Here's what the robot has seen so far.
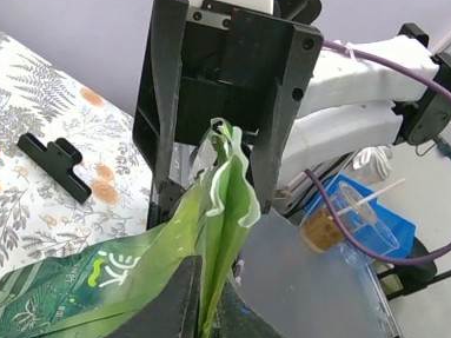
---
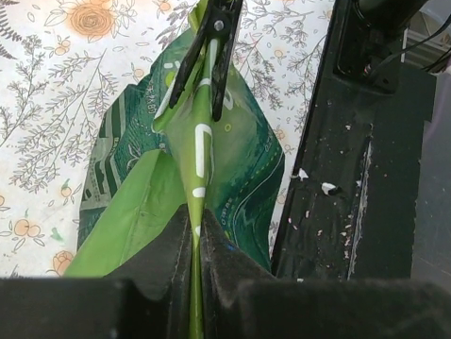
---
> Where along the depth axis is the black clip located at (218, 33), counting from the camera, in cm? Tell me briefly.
Roughly 15.9 centimetres.
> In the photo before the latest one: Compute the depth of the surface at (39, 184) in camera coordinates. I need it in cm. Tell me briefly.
Its depth is about 49.7 centimetres.
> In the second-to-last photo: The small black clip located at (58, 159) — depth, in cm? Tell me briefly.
It's about 50.4 centimetres away.
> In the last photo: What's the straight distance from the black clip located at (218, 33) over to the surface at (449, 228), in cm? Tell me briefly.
roughly 31.6 centimetres
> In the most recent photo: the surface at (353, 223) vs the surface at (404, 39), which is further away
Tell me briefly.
The surface at (404, 39) lies farther out.
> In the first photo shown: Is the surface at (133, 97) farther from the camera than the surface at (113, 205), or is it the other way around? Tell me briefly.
the surface at (133, 97)
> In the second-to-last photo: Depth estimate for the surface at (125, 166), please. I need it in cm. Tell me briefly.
The surface at (125, 166) sits about 64.5 centimetres away.
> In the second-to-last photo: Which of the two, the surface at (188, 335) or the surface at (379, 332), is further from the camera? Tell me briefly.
The surface at (379, 332) is further.
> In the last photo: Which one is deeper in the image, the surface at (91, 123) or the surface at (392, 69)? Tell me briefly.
Probably the surface at (392, 69).
